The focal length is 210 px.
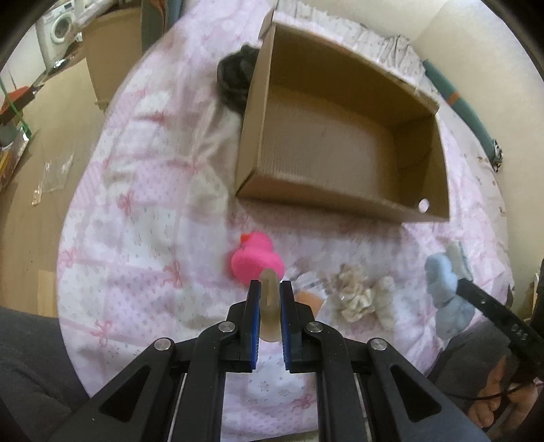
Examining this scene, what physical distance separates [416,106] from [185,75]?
35.8 centimetres

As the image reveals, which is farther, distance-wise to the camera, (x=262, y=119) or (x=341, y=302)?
(x=341, y=302)

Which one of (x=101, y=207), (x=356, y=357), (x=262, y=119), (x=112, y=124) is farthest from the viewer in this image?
(x=112, y=124)

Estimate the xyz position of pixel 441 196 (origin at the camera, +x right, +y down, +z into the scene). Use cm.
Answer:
(25.5, -5.3, 23.1)

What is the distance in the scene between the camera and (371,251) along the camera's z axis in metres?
0.245

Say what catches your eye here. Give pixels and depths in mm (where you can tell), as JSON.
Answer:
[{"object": "beige rubbery toy", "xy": [270, 306]}, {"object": "washing machine", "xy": [56, 32]}, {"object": "pink rubber duck", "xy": [255, 260], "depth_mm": 164}]

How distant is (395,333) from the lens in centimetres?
21.6

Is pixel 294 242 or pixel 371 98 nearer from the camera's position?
pixel 294 242

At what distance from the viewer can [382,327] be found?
216 millimetres

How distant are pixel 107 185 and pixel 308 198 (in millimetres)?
223

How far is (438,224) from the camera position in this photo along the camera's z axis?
339 mm

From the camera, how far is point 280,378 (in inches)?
6.22

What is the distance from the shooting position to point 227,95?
25.5 centimetres

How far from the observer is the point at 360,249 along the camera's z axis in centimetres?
24.1

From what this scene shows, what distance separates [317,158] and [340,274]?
15.1cm

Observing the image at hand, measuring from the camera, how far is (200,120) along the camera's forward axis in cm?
23.5

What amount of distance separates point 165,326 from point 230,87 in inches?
12.15

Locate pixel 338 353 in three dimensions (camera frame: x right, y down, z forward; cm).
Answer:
(2.4, 4.2, 6.1)
